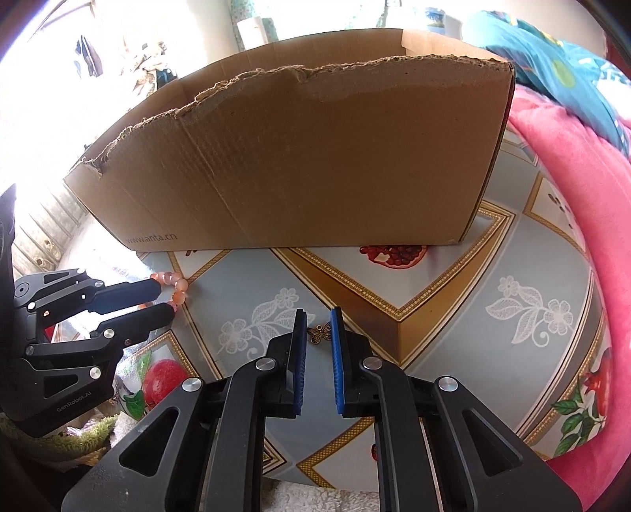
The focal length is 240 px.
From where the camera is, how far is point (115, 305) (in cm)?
14.4
